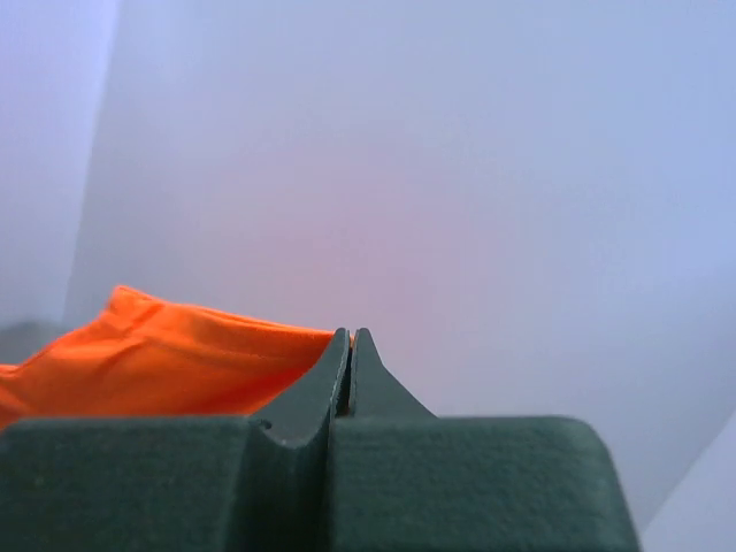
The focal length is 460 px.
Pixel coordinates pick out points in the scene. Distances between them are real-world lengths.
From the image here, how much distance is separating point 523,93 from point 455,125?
9.6 cm

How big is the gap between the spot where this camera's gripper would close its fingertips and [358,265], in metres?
0.589

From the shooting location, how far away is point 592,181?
588mm

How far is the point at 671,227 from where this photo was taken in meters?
0.569

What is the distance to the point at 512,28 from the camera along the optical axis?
1.903 feet

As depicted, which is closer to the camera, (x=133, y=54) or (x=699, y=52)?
(x=699, y=52)

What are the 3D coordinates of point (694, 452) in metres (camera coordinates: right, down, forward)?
(0.444, 0.237, 0.616)

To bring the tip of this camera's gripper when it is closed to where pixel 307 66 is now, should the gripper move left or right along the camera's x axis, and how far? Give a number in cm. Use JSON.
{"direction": "left", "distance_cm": 9.1}

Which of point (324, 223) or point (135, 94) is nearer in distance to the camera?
point (324, 223)

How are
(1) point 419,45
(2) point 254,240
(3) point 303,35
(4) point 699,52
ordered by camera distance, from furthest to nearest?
(2) point 254,240
(3) point 303,35
(1) point 419,45
(4) point 699,52

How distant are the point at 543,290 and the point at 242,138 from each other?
21.22 inches

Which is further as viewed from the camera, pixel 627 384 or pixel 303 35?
pixel 303 35

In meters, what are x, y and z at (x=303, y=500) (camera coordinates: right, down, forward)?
(-0.008, 0.026, 0.053)

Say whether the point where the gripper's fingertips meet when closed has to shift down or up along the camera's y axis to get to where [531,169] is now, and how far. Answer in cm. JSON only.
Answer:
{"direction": "up", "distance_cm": 16.7}

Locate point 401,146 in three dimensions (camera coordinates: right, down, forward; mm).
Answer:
(46, -195, 666)

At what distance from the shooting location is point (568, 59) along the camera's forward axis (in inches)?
22.30

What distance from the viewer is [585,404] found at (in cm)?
65.5

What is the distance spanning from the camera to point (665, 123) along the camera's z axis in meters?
0.546

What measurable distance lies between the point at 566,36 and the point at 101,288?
3.194 feet

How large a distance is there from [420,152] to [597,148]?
0.234m

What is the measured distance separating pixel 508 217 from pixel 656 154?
191 mm

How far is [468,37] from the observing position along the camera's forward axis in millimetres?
600

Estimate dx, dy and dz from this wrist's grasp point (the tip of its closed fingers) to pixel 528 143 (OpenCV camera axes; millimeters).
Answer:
(216, -201, 456)

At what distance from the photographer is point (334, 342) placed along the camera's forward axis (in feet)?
0.433

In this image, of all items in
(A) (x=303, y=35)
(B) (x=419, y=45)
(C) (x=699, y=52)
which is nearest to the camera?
(C) (x=699, y=52)

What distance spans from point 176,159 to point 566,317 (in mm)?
710

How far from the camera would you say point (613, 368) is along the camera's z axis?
24.84 inches
